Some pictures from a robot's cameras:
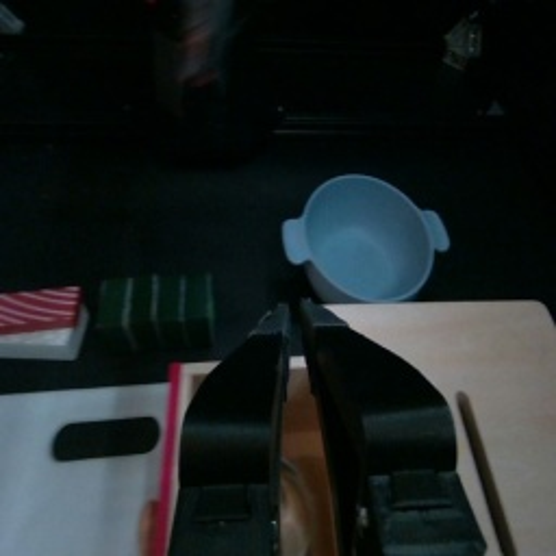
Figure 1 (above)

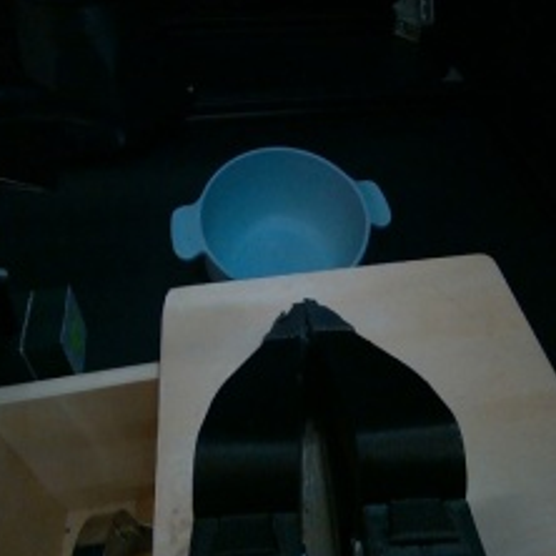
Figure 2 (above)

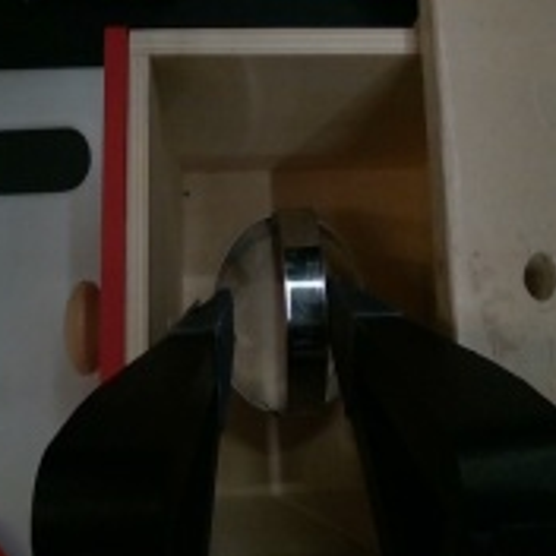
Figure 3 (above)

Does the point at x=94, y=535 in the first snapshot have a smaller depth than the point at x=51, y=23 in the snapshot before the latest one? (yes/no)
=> yes
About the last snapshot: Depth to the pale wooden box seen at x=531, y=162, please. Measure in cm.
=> about 11.8 centimetres
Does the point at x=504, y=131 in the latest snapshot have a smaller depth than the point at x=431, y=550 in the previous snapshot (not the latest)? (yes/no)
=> no
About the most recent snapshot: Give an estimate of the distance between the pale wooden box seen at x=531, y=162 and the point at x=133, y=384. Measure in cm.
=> about 9.7 centimetres
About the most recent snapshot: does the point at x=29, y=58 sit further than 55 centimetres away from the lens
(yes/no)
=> no
